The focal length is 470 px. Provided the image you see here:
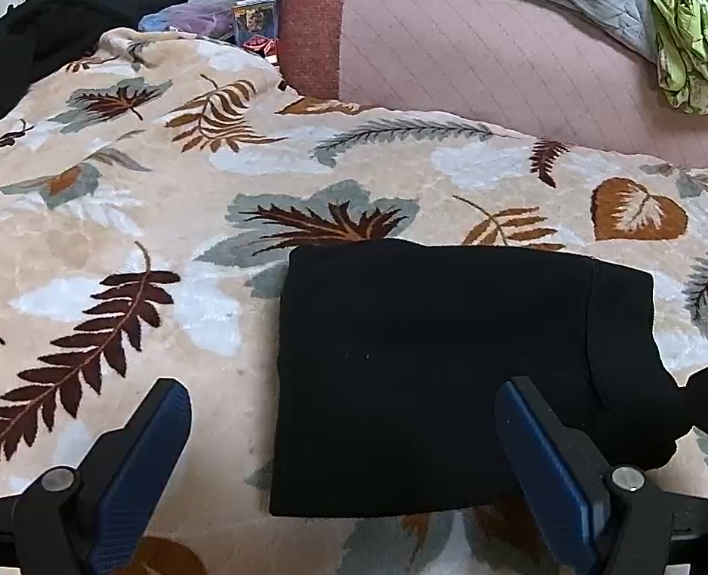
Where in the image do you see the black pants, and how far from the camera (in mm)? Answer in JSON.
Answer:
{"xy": [441, 369], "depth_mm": 219}

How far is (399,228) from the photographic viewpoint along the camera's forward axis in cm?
36.2

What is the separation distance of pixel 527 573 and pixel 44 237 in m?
0.355

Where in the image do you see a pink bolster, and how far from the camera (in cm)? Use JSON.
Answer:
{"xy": [517, 60], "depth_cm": 51.4}

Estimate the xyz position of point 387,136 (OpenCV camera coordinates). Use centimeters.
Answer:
(3.6, -15.9, 47.2)

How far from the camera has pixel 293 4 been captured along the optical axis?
0.541 metres

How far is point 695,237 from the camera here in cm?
39.2

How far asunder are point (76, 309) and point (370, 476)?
0.211 m

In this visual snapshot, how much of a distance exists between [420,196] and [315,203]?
0.093 metres

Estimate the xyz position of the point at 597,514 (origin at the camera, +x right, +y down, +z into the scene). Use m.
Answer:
(0.043, 0.041, 0.067)

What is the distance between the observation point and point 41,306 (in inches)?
9.82

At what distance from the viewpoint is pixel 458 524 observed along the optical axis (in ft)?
0.656

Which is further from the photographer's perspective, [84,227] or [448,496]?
[84,227]

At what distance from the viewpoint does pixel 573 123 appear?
54.2 centimetres

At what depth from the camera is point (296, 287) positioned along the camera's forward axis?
24.7 cm

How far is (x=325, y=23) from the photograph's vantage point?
534 mm

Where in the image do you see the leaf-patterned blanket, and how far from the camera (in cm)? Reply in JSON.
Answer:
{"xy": [78, 248], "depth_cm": 29.0}

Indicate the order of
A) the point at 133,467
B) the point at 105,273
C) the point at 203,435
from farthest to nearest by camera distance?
the point at 105,273, the point at 203,435, the point at 133,467

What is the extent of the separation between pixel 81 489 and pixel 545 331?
8.73 inches

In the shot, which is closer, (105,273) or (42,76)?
(105,273)
